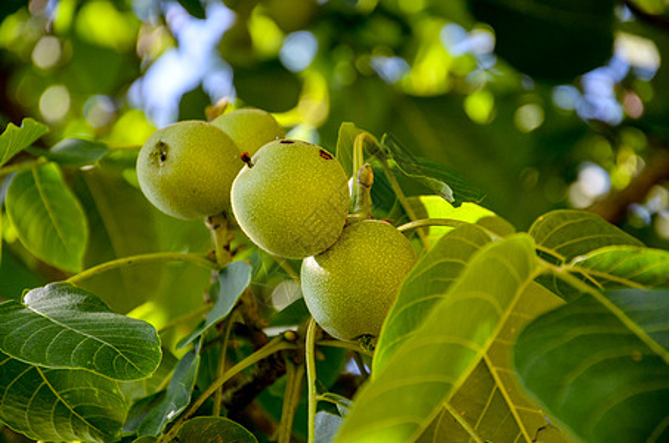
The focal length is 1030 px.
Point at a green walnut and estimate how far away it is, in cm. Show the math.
Position in the image: (291, 198)
Edge pixels: (260, 148), (322, 250)
Size in pixels = √((322 - 260)² + (250 - 148)²) = 119 px
True size ≈ 4.1 cm
Distance from the camera = focal length × true size / size in pixels = 1030 × 4.1 / 119 = 35.5 cm
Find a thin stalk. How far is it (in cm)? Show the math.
Position in the image: (142, 260)
Edge pixels: (67, 279), (213, 262)
Size in pixels = √((213 - 67)² + (279 - 262)²) = 147 px
True size ≈ 6.1 cm
Distance from the camera = focal length × true size / size in pixels = 1030 × 6.1 / 147 = 42.7 cm
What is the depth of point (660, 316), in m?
0.29
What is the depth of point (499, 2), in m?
0.63
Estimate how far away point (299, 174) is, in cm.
35.2
